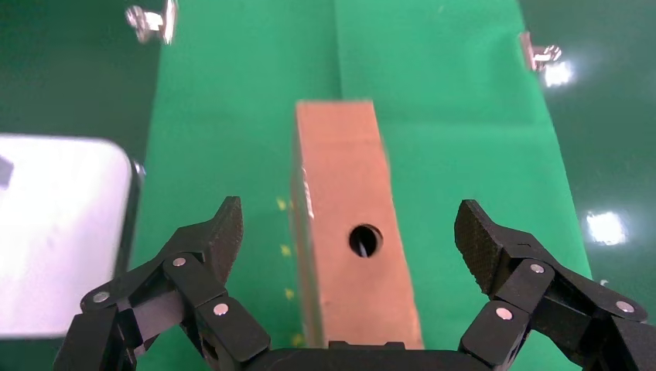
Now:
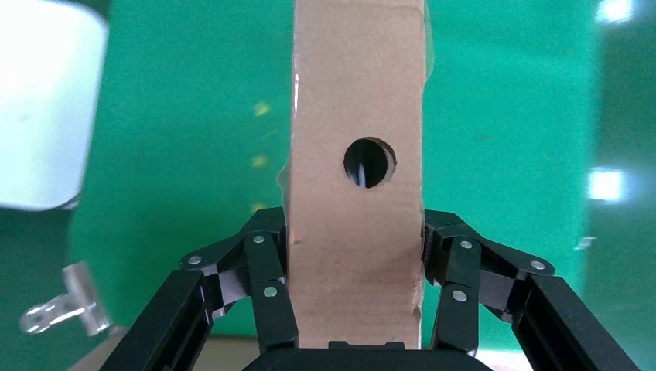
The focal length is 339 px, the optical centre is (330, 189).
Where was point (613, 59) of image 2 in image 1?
[566, 119]
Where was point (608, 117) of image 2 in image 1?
[579, 164]
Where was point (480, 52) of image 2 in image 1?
[457, 130]
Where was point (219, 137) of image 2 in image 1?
[248, 235]
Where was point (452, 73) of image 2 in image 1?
[438, 149]
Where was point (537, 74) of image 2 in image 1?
[508, 139]
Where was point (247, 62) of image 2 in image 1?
[265, 168]
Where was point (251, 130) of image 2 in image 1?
[275, 224]
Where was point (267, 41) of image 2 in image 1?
[279, 148]
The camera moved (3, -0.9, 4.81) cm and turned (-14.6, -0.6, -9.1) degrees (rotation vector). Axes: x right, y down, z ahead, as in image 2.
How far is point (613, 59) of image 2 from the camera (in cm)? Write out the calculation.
Match in image 1: (566, 119)
Lens distortion: small
Without the rotation = (566, 119) rotated by (14.6, 0.6, 9.1) degrees = (606, 65)
Parallax in x = 606 − 613 = -7 px, too small to triangulate
Estimated depth ≈ 45.9 cm
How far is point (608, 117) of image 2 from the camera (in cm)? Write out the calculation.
Match in image 1: (579, 164)
Lens distortion: small
Without the rotation = (579, 164) rotated by (14.6, 0.6, 9.1) degrees = (602, 116)
Parallax in x = 602 − 608 = -6 px, too small to triangulate
Estimated depth ≈ 45.3 cm
